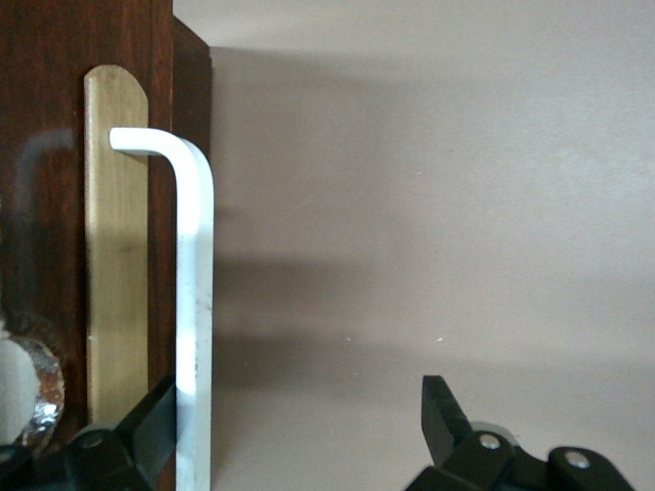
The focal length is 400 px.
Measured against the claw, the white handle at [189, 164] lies left.
